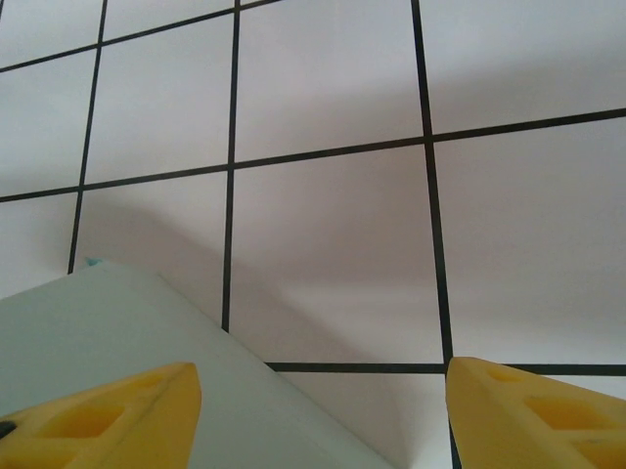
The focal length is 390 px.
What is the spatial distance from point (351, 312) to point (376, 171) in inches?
2.58

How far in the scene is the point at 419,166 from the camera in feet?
0.574

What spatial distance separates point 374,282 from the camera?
6.66 inches

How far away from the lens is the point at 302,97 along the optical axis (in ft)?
0.656

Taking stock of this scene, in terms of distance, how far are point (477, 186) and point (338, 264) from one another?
6.9 centimetres

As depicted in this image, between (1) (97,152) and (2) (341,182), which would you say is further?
(1) (97,152)

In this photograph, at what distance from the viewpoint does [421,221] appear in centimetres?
16.9

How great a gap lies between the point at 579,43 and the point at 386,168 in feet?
0.322

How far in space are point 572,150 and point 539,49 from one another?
0.051 m

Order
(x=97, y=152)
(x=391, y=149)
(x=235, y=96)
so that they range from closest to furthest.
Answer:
(x=391, y=149) < (x=235, y=96) < (x=97, y=152)

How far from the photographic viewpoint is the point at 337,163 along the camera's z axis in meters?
0.186

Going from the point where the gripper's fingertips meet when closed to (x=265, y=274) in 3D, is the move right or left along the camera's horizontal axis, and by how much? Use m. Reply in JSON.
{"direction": "left", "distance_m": 0.025}

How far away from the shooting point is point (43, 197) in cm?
23.7

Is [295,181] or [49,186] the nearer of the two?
[295,181]

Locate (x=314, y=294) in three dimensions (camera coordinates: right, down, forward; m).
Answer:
(0.001, 0.025, 0.176)

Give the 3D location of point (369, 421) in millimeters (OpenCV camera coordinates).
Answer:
(23, 75, 158)

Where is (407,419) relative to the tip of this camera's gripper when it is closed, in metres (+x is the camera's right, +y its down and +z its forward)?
(0.036, 0.038, 0.061)

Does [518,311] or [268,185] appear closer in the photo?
[518,311]

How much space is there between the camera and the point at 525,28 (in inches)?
6.88

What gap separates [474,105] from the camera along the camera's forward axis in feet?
0.570

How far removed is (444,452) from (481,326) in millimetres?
51

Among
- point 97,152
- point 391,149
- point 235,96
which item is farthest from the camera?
point 97,152

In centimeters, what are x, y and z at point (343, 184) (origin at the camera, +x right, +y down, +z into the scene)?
(1.5, -2.6, 18.3)

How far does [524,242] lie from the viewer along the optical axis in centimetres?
15.6

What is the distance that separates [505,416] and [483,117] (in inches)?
5.61

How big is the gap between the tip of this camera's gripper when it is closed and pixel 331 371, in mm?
77

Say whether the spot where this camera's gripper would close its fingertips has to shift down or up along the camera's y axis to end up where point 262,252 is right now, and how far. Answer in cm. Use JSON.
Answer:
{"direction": "up", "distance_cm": 2.8}
